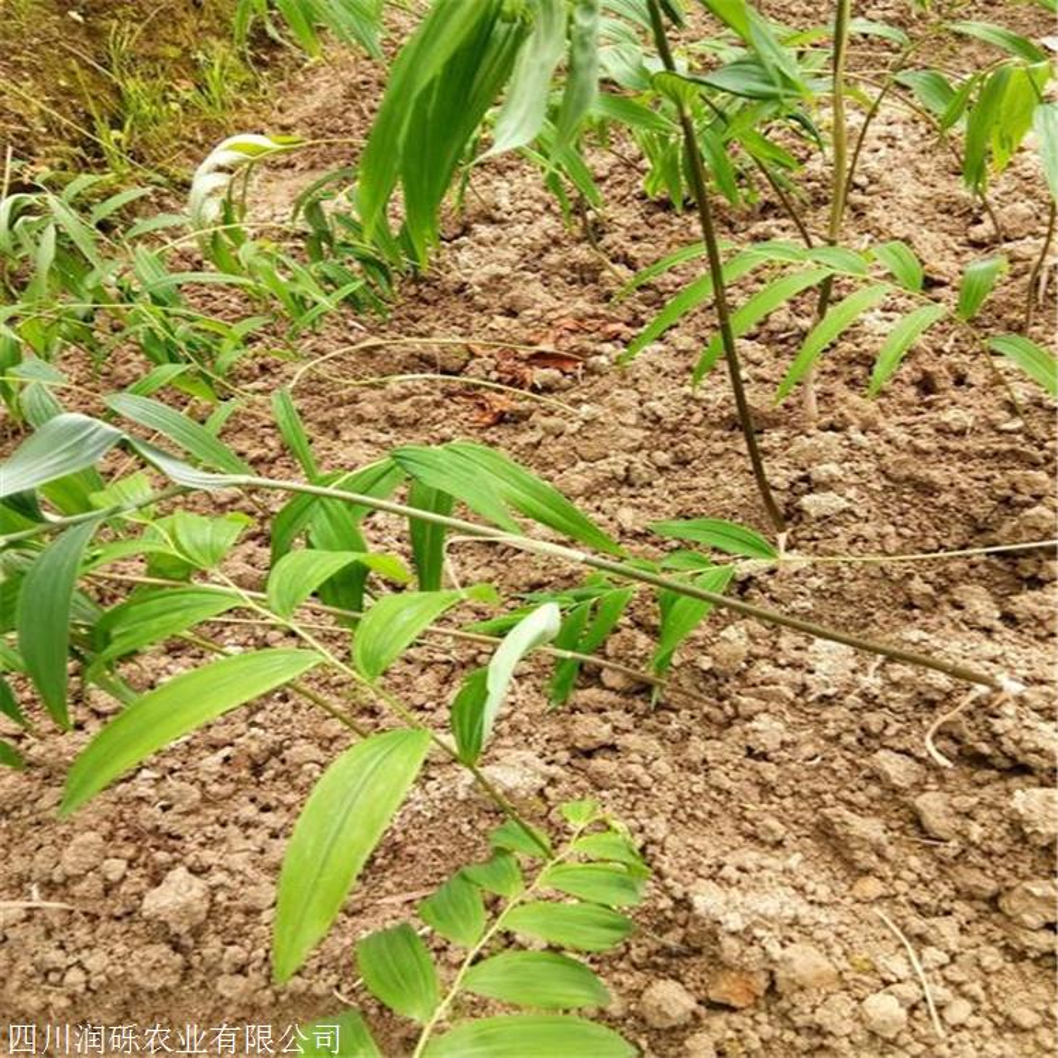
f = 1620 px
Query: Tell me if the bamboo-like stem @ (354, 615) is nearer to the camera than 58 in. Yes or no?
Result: Yes
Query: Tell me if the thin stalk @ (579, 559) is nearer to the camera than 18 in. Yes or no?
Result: No
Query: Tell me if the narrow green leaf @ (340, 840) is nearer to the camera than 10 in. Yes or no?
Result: No
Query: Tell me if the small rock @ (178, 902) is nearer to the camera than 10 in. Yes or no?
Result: No
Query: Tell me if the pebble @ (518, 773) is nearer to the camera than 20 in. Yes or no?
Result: No
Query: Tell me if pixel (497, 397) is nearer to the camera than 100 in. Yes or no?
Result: Yes
